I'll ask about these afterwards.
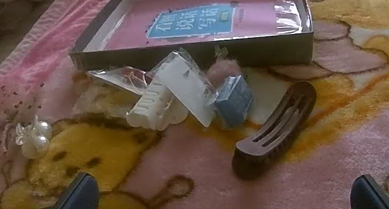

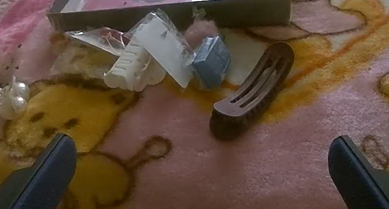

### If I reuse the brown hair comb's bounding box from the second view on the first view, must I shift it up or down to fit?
Down.

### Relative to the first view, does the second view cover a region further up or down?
Down.

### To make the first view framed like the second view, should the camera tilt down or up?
Down.

